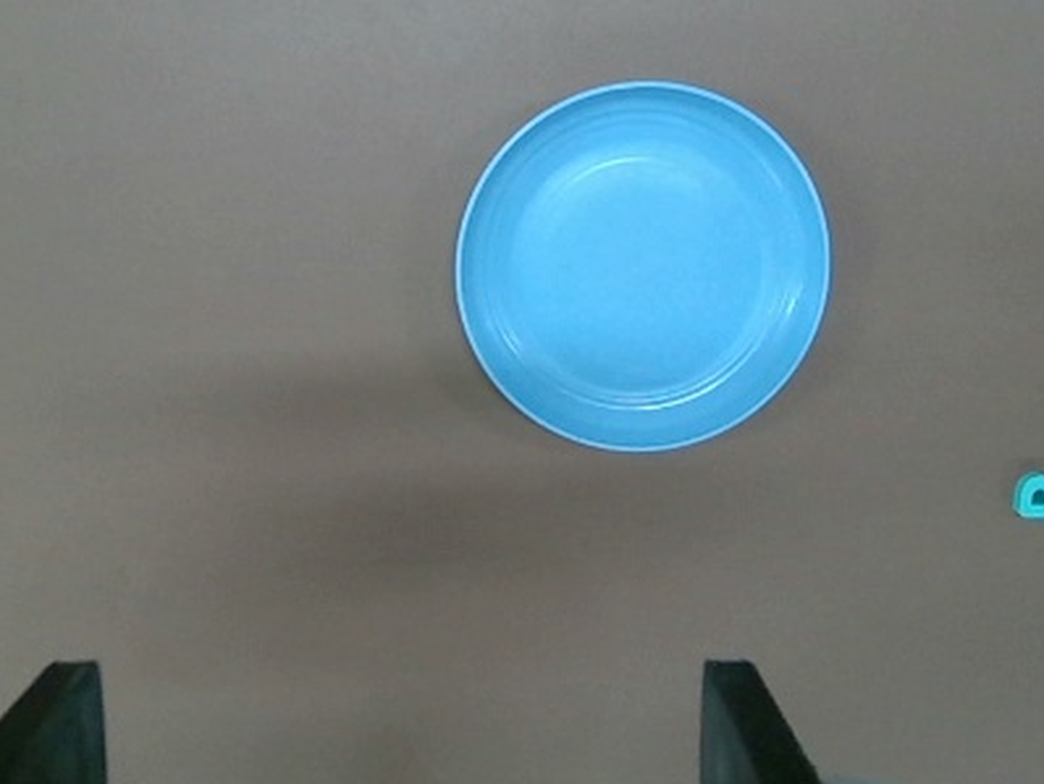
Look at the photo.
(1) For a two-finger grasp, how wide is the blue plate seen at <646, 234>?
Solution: 19.5cm
